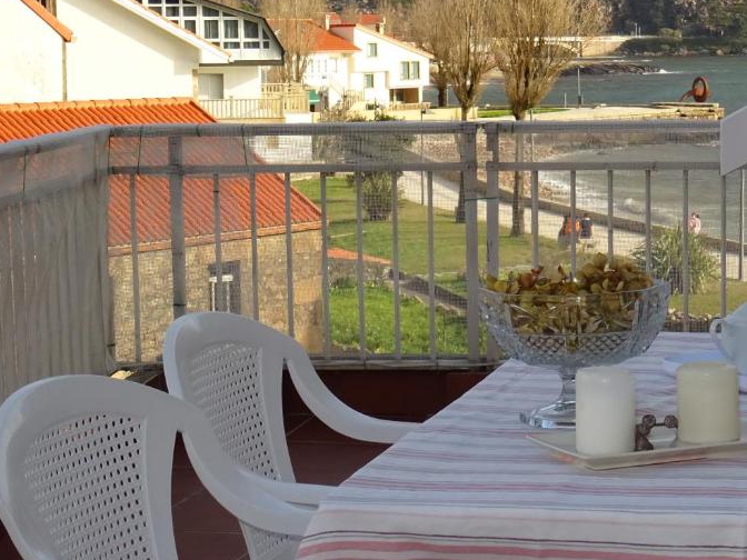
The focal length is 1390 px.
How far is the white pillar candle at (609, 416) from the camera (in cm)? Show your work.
Opposite edges: (607, 365), (606, 456)
Real size ≈ 10.0 cm
Apparent size = √((607 - 606)² + (456 - 365)²) = 91 px
Distance = focal length · real size / apparent size = 1390 · 10.0 / 91 = 152.7 cm
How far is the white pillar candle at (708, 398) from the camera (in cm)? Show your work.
Opposite edges: (708, 361), (708, 445)
Real size ≈ 9.4 cm
Apparent size = 445 - 361 = 84 px
Distance = focal length · real size / apparent size = 1390 · 9.4 / 84 = 155.5 cm
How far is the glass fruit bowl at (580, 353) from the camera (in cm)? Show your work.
Opposite edges: (482, 318), (666, 318)
Real size ≈ 22.8 cm
Apparent size = 666 - 482 = 184 px
Distance = focal length · real size / apparent size = 1390 · 22.8 / 184 = 172.2 cm
